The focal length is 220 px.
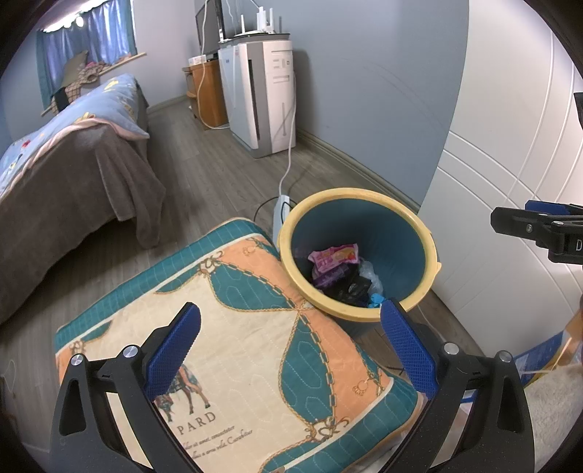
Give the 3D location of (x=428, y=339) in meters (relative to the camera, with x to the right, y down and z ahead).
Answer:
(0.053, 0.039, 0.070)

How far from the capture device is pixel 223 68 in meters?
0.850

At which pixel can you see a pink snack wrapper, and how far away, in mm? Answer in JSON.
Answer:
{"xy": [335, 257], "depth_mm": 506}

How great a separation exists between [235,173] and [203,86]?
2.608ft

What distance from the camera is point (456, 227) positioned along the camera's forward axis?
0.409 meters

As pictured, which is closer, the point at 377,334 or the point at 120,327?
the point at 120,327

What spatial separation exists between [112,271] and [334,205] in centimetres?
78.3

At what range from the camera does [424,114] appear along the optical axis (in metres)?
0.489

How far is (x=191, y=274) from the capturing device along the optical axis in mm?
337

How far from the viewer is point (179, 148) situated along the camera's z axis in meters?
1.203

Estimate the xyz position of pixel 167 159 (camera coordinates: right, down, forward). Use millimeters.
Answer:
(-740, -481, 1123)

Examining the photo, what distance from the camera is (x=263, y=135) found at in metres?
0.961

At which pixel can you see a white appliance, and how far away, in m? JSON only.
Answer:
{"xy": [266, 95], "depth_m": 0.821}

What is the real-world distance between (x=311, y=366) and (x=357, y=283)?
283 millimetres

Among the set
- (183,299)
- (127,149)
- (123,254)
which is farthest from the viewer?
(123,254)

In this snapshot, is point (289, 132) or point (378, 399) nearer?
point (378, 399)

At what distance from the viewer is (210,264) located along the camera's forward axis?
1.142 feet

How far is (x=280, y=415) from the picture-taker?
0.681ft

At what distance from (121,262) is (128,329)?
20.61 inches

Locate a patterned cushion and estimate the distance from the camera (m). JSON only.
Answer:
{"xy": [233, 349], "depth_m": 0.267}

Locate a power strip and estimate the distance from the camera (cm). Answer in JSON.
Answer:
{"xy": [282, 207], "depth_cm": 67.3}
